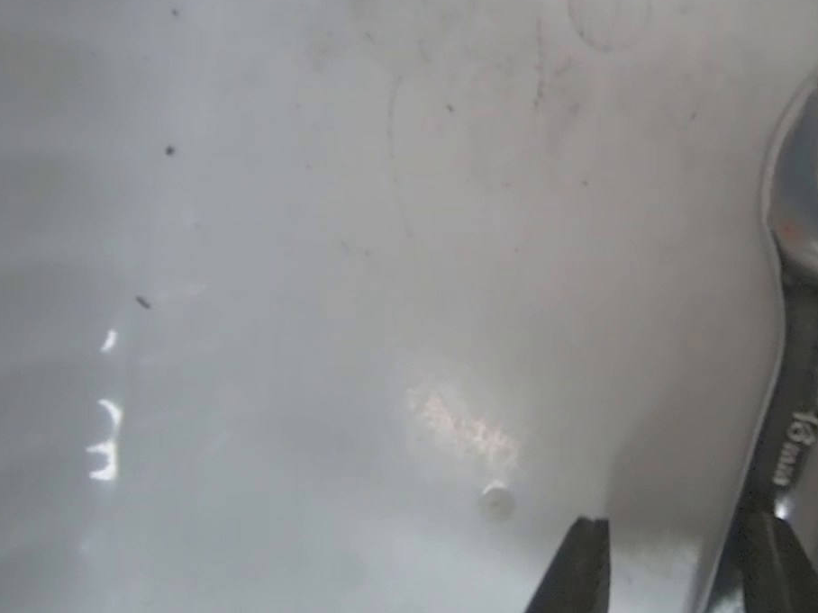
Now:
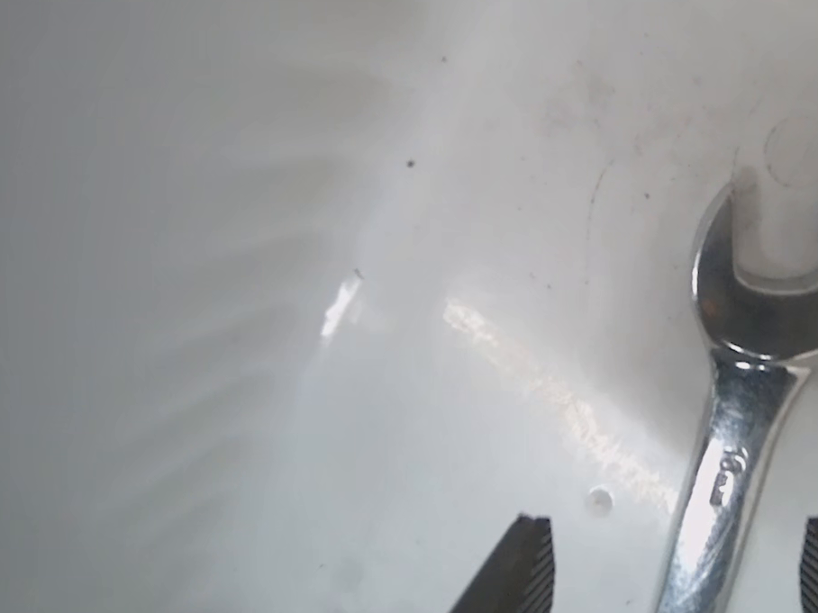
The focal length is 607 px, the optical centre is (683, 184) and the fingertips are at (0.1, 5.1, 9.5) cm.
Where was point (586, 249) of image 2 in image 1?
[392, 198]
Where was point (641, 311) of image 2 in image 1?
[481, 251]
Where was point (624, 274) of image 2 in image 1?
[444, 214]
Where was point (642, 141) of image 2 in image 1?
[428, 44]
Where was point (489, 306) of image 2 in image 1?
[309, 298]
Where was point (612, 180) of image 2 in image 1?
[405, 101]
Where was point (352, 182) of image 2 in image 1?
[102, 189]
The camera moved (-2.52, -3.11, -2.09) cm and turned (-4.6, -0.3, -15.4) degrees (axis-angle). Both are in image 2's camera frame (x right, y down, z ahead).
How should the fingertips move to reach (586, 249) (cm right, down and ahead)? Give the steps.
Match in image 1: (392, 198)
Lens distortion: small
Without the rotation = (392, 198) rotated by (4.6, 0.3, 15.4) degrees = (407, 72)
Parallax in x = 407 - 586 = -179 px
Pixels from centre = 407 - 683 = -276 px
Depth = (focal length * move right - pixels from centre * move ahead) / parallax = (607 * (-2.52) - (-276) * (-2.09)) / (-179) = (-1529.64 - 576.84) / (-179) = -2106.48 / (-179) = 11.8 cm
Right of the camera = (x - centre x) * depth / focal length = (586 - 683) * 11.8 / 607 = -1.9 cm
Down from the camera = (y - centre y) * depth / focal length = (249 - 184) * 11.8 / 607 = 1.3 cm
Offset = (right, down, depth) - fingertips = (-1.9, 1.3, 11.8) - (0.1, 5.1, 9.5) = (-2.0, -3.8, 2.3) cm
Is that point where the fingertips would close? no
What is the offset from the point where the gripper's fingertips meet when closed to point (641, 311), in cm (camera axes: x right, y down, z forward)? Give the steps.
Match in image 1: (481, 251)
Lens distortion: small
Without the rotation = (481, 251) rotated by (4.6, 0.3, 15.4) degrees = (481, 147)
Parallax in y = 147 - 311 = -164 px
Pixels from centre = 147 - 184 = -37 px
Depth = (focal length * move down - pixels from centre * move ahead) / parallax = (607 * (-3.11) - (-37) * (-2.09)) / (-164) = (-1887.77 - 77.33) / (-164) = -1965.1 / (-164) = 12.0 cm
Right of the camera ~ -0.8 cm
Down from the camera ~ 2.3 cm
Offset = (right, down, depth) - fingertips = (-0.8, 2.3, 12.0) - (0.1, 5.1, 9.5) = (-0.9, -2.8, 2.5) cm
Is that point where the fingertips would close? no
